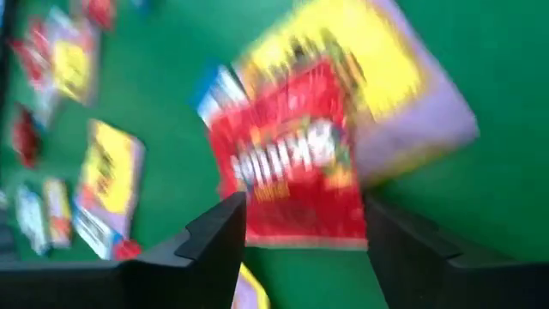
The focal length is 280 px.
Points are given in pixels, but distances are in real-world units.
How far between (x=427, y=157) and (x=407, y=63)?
36 mm

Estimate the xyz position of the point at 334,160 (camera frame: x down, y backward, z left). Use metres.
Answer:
(0.002, -0.109, -0.021)

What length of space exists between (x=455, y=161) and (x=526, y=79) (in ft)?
0.10

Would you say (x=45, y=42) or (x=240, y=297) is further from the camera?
(x=45, y=42)

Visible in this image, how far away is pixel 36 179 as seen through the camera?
0.40 metres

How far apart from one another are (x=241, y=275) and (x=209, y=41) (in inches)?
5.54

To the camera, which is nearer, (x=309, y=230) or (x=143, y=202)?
(x=309, y=230)

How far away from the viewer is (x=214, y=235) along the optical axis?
68 millimetres

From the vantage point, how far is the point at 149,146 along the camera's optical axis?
8.60 inches

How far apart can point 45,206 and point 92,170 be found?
0.580 feet

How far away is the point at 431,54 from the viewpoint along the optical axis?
102 mm

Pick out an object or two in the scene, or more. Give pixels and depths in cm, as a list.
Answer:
- red packet [288,167]: 12.0 cm

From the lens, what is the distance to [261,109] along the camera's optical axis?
13.1 centimetres

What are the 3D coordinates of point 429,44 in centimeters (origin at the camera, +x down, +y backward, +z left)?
(-4.1, -10.2, -5.5)

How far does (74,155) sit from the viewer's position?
0.31 m

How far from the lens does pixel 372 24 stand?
112 millimetres

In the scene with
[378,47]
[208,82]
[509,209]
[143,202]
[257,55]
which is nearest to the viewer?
[509,209]

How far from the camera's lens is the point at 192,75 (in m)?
0.19
